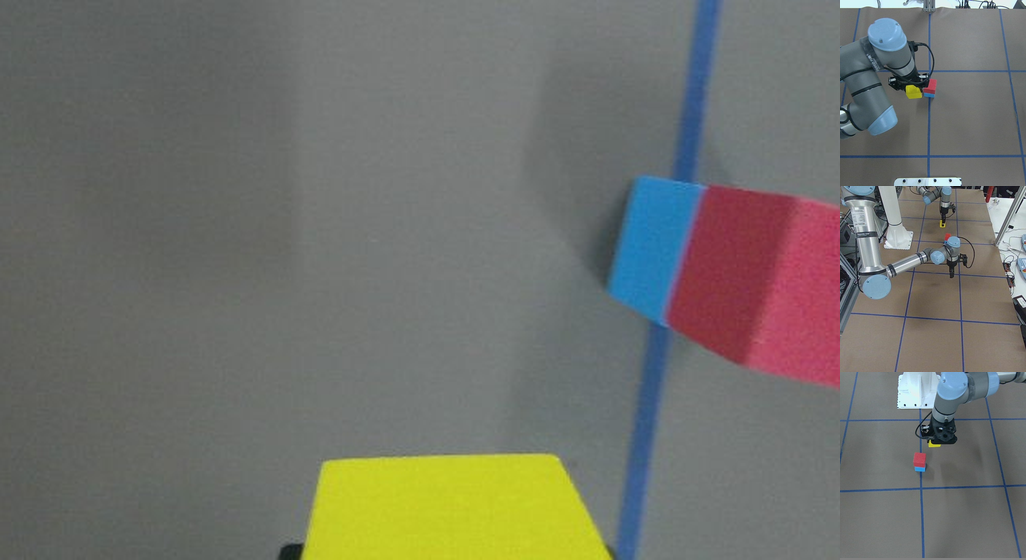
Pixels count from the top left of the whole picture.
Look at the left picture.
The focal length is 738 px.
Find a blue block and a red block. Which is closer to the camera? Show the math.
Blue block: at (659, 250), depth ≈ 26.6 cm
Red block: at (807, 296), depth ≈ 20.8 cm
Depths: 20.8 < 26.6
Closer to the camera: red block
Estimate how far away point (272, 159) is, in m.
0.278
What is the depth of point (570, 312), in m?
0.297
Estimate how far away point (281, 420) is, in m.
0.286
